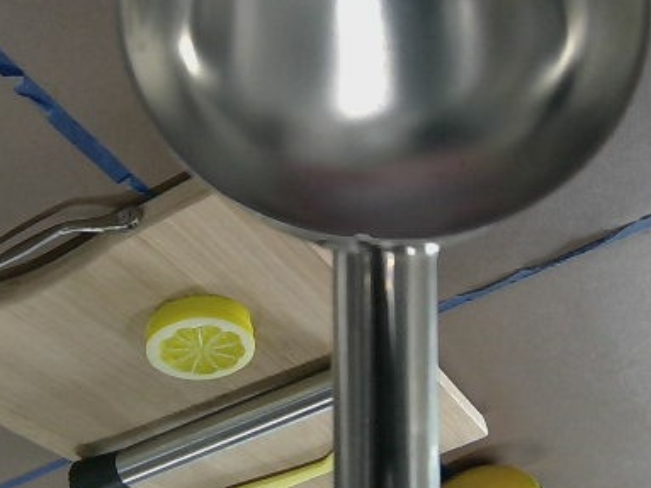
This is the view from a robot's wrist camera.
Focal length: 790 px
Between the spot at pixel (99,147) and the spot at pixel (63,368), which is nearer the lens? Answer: Should be the spot at pixel (99,147).
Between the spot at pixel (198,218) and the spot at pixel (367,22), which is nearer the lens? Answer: Should be the spot at pixel (367,22).
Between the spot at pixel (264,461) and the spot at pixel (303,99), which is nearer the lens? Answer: Should be the spot at pixel (303,99).
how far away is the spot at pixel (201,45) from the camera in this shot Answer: About 11.3 centimetres.
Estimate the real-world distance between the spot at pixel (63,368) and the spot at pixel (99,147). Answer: Around 15.6 centimetres, point to point.
